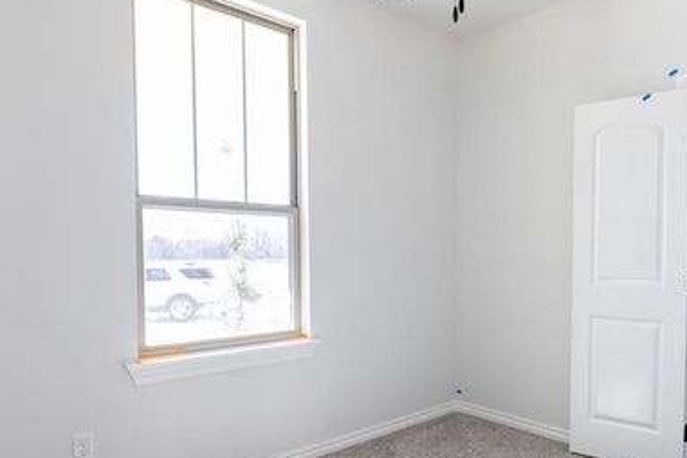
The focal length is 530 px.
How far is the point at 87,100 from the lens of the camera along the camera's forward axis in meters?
2.65

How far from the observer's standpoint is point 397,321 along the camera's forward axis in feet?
12.3

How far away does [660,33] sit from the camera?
2950 millimetres

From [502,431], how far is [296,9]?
9.96 ft

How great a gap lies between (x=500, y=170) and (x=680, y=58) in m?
1.36

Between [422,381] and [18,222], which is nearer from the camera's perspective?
[18,222]

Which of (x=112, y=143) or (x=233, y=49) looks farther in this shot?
(x=233, y=49)

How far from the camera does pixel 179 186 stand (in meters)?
2.95

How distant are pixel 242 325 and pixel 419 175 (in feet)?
5.49

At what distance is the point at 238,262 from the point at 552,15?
102 inches

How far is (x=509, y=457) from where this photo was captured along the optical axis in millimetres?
3050

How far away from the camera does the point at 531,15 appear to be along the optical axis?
3661 millimetres

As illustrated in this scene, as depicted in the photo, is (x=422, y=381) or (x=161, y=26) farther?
(x=422, y=381)

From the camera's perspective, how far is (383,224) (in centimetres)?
369

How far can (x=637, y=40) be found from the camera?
10.0 ft

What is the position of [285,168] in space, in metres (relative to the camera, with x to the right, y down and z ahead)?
(-0.32, -0.35, 3.35)

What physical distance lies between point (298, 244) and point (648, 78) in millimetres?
2326

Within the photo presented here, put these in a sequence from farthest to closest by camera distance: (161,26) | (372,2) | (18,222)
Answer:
(372,2), (161,26), (18,222)

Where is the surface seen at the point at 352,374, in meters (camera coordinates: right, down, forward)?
(0.07, 0.97, 3.47)

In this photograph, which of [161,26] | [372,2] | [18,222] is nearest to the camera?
[18,222]

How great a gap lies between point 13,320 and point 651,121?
3.25 m

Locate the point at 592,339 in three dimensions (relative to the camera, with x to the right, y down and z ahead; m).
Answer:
(1.52, 0.67, 2.99)

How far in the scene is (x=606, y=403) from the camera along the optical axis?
2.89 m
